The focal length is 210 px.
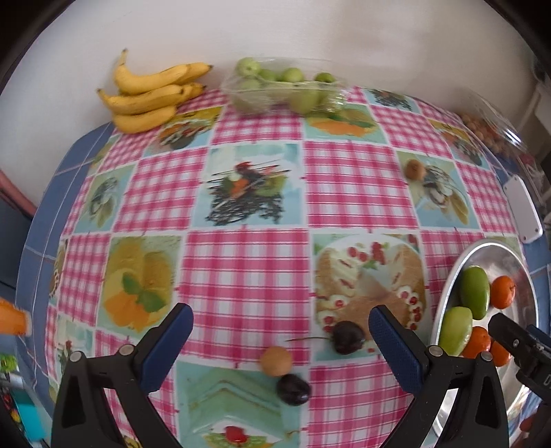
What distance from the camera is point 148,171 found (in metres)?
0.25

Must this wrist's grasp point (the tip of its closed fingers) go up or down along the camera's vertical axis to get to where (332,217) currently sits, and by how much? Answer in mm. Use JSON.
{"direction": "up", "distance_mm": 59}

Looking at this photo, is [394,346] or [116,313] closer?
[394,346]

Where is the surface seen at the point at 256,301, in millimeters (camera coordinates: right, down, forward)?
(-20, 51, 176)

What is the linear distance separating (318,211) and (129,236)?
0.22 m

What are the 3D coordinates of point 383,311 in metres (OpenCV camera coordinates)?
(0.054, 0.036, 0.096)

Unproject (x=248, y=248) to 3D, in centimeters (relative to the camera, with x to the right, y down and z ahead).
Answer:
(-2.8, 0.6, 19.5)

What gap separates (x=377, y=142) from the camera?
241 mm

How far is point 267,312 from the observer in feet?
0.57

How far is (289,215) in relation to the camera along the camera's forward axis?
8.11 inches

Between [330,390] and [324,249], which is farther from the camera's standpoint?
[324,249]

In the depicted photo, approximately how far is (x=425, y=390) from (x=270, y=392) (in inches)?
5.39

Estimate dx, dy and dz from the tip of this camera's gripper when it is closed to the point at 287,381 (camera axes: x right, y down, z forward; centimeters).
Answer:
(0.7, 6.9, 0.3)

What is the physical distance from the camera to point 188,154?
0.824ft

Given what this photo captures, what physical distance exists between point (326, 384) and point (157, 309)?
17.1 centimetres

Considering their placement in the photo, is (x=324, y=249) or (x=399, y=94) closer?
(x=324, y=249)

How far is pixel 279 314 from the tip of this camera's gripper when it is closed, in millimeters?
48

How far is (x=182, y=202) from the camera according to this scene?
221 mm

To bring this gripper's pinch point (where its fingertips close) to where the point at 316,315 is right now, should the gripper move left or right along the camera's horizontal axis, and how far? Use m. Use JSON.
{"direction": "right", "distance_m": 0.032}

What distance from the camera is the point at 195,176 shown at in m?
0.23

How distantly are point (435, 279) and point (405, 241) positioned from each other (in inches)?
2.07

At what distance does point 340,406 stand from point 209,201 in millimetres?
239

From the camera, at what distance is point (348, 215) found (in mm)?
203

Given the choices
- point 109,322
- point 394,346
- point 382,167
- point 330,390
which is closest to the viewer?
point 394,346

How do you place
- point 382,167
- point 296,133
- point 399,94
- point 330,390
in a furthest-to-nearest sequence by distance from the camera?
point 399,94 → point 296,133 → point 382,167 → point 330,390

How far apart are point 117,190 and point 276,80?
1.023 feet

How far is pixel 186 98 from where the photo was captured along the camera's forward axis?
11.92 inches
